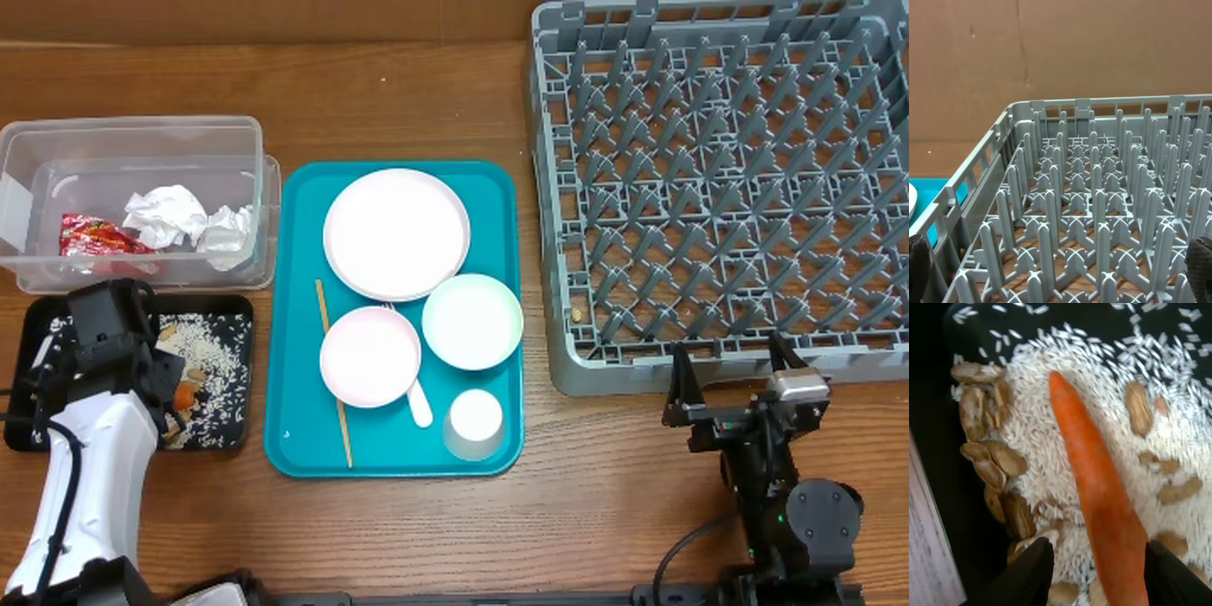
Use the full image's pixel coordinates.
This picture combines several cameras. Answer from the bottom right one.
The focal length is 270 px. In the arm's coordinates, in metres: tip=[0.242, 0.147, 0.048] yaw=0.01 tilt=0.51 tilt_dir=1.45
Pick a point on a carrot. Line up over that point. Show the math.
Carrot: at (1086, 455)
Going straight down, the gripper lands at: (1093, 530)
Error right in the image ≈ -0.004 m
Error up in the image ≈ 0.035 m
Image right, in the arm's axes = (cos(yaw), sin(yaw)) = (cos(0.01), sin(0.01)) = (1.000, 0.010)
Image up, in the arm's axes = (-sin(yaw), cos(yaw)) = (-0.010, 1.000)
Move = error right × image right + error up × image up = -0.004 × (1.000, 0.010) + 0.035 × (-0.010, 1.000) = (-0.004, 0.035) m
New position = tip + move = (0.242, 0.147) + (-0.004, 0.035) = (0.238, 0.182) m
Distance to move = √((-0.004)² + 0.035²) = 0.035 m
Already lined up (within 0.02 m)? 0.035 ≥ 0.02, so no
